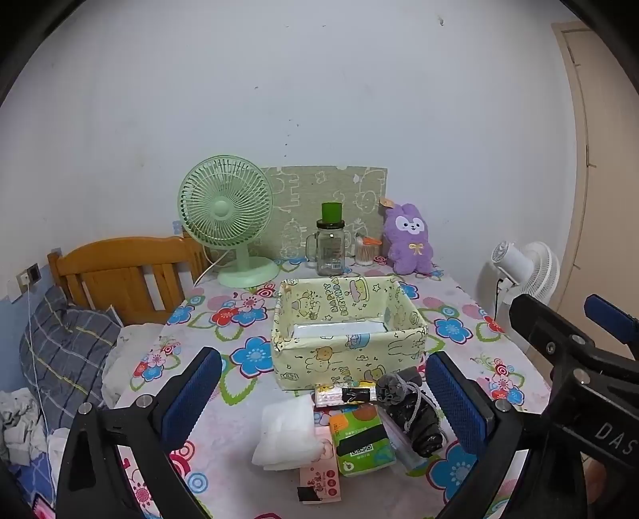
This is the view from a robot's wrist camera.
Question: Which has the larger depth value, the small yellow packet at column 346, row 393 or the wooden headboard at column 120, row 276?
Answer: wooden headboard

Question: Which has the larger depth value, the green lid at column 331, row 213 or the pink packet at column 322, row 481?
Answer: green lid

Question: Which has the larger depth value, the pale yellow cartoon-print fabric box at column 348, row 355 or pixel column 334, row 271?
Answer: pixel column 334, row 271

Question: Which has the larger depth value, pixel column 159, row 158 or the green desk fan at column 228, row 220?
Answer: pixel column 159, row 158

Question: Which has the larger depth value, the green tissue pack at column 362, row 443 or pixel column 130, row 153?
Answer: pixel column 130, row 153

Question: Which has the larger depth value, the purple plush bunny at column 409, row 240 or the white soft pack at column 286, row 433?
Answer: purple plush bunny

